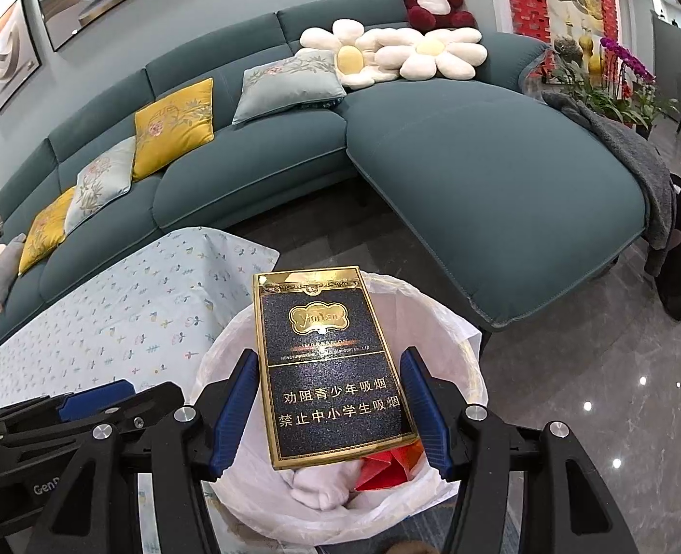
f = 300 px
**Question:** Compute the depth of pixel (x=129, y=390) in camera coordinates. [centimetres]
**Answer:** approximately 15.1cm

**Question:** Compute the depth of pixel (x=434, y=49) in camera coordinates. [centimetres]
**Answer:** approximately 99.5cm

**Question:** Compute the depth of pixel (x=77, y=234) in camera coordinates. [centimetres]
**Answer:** approximately 84.9cm

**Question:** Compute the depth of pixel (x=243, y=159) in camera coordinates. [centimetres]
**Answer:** approximately 85.9cm

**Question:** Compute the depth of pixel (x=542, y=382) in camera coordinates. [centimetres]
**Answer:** approximately 58.3cm

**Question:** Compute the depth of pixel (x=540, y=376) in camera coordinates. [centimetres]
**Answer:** approximately 59.5cm

